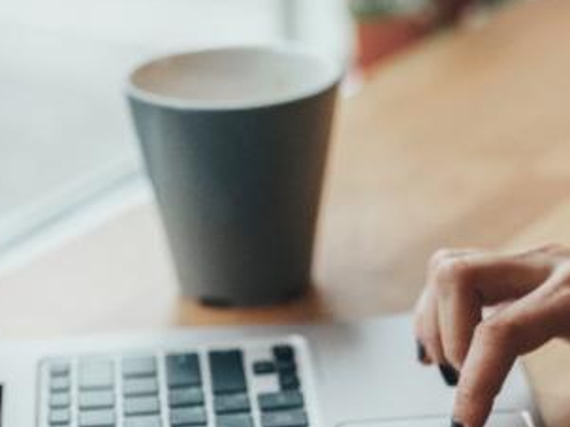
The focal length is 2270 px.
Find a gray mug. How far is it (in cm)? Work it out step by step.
Pixel: (237, 164)
Opposite edges: (230, 47), (247, 303)
Size in the image = √((247 - 230)² + (303 - 47)²) = 257 px
Physical size ≈ 11.2 cm
Depth = focal length × physical size / size in the image = 2270 × 11.2 / 257 = 98.9 cm
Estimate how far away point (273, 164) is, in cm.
97.6
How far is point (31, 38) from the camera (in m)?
1.933
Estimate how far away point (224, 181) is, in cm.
97.7
